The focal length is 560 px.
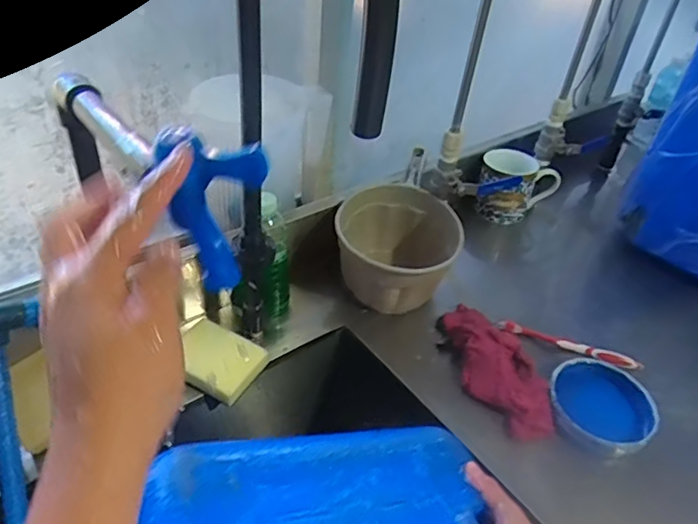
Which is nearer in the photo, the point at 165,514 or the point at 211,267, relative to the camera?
the point at 211,267

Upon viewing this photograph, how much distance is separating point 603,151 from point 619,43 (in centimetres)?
24.1

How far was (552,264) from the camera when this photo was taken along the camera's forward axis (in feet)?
3.827

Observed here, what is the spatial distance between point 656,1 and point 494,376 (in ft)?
2.860

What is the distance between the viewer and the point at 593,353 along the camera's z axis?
735mm

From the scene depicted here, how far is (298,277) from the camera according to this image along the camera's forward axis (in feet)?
2.867

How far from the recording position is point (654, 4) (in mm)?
1089

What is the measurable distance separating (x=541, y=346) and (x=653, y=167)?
32.8 centimetres

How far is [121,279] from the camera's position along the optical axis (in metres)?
0.248

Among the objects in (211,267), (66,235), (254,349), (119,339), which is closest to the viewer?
(119,339)

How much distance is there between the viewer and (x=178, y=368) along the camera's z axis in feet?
0.832

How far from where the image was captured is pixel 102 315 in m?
0.236

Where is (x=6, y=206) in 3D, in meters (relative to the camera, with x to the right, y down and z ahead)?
(-0.404, -0.066, 0.665)

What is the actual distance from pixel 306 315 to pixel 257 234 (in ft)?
0.646

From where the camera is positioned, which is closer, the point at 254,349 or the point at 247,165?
the point at 247,165

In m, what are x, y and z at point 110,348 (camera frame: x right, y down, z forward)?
(-0.097, 0.035, 0.230)

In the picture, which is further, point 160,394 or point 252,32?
point 252,32

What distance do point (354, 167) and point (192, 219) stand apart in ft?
2.110

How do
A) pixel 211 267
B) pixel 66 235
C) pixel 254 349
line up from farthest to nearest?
pixel 254 349 > pixel 211 267 > pixel 66 235

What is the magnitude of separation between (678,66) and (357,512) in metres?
1.191

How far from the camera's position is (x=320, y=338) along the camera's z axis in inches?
29.98

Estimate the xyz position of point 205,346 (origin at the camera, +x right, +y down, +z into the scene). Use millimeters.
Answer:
(-168, 99, 658)

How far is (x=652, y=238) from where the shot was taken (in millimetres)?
892
